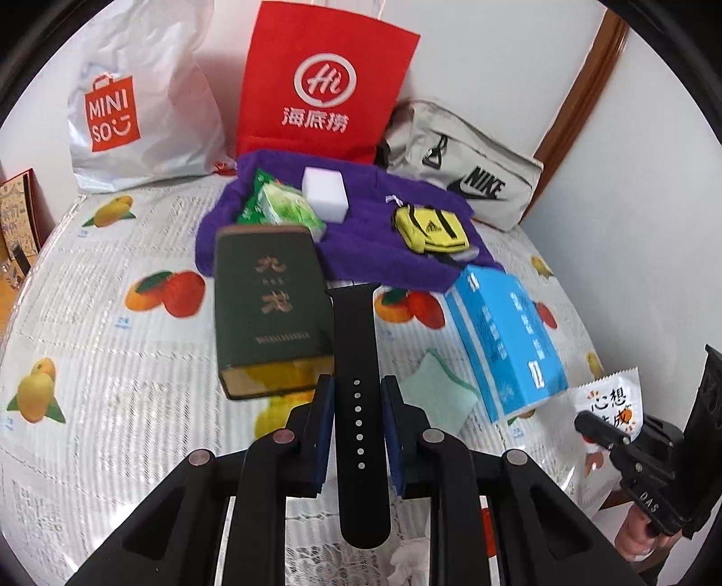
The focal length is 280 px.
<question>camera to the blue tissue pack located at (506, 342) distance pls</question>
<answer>about 22.5 cm</answer>
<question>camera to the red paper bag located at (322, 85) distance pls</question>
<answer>about 28.4 cm</answer>
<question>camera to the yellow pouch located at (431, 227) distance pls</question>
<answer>about 35.5 cm</answer>
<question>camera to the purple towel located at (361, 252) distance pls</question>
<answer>about 26.0 cm</answer>
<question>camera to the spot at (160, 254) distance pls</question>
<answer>about 22.9 cm</answer>
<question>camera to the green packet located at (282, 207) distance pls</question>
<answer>about 24.7 cm</answer>
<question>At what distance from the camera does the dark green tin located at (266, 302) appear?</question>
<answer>about 16.5 cm</answer>
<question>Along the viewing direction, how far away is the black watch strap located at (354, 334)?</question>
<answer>about 13.1 cm</answer>
